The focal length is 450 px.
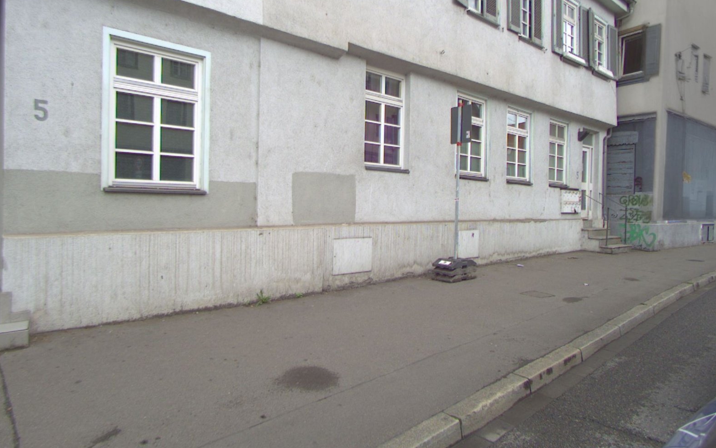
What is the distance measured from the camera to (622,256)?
11528mm

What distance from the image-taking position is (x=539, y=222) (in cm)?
1119

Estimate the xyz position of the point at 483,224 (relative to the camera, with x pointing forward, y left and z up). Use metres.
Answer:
(9.54, -2.56, 0.01)

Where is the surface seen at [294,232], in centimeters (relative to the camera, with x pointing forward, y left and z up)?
(620, 88, -11)

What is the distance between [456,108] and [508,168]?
291cm

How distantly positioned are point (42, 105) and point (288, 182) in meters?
3.01

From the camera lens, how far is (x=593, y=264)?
1004 centimetres

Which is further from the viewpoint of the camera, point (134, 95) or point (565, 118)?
point (565, 118)

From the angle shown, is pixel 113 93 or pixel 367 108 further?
pixel 367 108

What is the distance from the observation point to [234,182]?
5.73 m

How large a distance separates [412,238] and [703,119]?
12.2m

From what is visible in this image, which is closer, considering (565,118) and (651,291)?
(651,291)

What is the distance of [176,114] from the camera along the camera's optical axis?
524cm

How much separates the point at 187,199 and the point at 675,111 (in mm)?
14368

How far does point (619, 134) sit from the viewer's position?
1461 centimetres

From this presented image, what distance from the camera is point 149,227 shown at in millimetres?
5030

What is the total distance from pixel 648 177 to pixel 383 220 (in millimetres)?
10478

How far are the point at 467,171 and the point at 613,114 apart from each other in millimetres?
7015

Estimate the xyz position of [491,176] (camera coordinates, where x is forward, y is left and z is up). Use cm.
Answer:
(995, -286, 100)

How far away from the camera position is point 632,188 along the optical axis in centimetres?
1442

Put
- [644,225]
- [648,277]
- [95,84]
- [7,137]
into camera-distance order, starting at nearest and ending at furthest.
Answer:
[7,137]
[95,84]
[648,277]
[644,225]

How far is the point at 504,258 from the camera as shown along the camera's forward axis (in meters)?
10.1

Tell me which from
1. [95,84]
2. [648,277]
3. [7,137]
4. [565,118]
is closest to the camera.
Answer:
[7,137]
